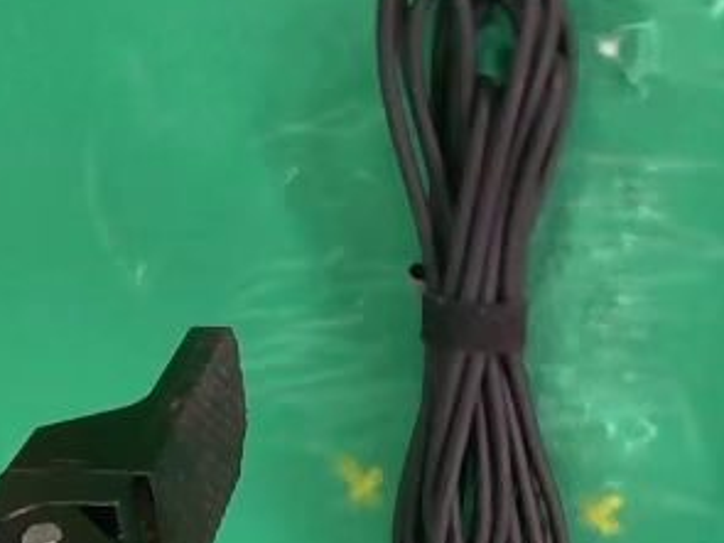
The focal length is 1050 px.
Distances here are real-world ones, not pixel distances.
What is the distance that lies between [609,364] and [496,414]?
0.03 m

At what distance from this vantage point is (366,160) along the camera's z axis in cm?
24.0

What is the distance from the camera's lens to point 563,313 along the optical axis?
241mm

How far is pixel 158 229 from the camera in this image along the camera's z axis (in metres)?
0.25

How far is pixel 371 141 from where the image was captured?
0.782ft

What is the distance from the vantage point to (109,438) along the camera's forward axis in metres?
0.13

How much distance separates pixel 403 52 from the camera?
8.65 inches

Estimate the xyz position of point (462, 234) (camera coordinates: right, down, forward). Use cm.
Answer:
(2.2, -0.8, 22.0)

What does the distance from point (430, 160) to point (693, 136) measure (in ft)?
0.20

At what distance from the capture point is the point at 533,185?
0.22m

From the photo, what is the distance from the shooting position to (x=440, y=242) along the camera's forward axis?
0.747 feet

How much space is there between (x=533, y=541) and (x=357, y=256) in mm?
78

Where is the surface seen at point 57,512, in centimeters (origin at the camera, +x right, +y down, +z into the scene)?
(-3.0, 2.5, 11.3)

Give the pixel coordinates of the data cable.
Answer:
[474, 298]

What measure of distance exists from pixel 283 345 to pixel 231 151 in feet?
0.15
